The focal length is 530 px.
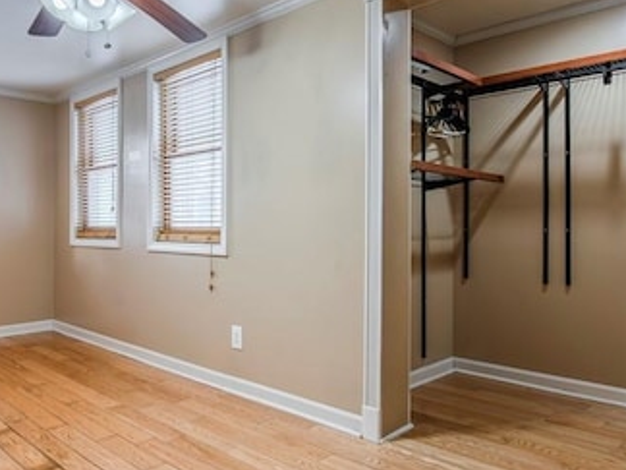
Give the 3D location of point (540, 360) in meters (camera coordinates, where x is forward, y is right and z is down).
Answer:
(3.60, 1.47, 0.83)

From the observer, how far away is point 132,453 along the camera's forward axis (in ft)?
7.85

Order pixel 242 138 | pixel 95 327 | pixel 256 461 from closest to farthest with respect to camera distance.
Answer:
pixel 256 461 → pixel 242 138 → pixel 95 327

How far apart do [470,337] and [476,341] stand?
0.05 meters

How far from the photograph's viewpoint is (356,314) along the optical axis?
2710 millimetres

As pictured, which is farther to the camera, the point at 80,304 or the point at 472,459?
the point at 80,304

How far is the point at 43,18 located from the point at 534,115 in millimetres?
3022

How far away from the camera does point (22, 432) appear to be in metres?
2.59

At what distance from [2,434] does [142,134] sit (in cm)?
236

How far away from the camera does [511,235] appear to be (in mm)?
3733

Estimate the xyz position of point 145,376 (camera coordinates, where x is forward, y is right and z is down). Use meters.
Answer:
(3.63, -1.19, 0.99)

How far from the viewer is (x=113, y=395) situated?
10.5ft

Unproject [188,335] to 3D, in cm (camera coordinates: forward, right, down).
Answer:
(365, -89, 71)

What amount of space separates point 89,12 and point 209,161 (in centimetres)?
141

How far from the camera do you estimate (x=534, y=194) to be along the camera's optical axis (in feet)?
11.9

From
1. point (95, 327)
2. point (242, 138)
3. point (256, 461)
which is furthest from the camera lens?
point (95, 327)

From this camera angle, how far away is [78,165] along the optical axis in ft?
15.7

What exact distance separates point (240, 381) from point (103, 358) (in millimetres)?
1437

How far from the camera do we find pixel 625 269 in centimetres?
329

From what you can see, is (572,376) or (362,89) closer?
(362,89)

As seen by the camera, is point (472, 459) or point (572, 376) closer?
point (472, 459)

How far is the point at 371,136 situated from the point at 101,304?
9.93ft

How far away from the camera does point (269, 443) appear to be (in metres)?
2.56
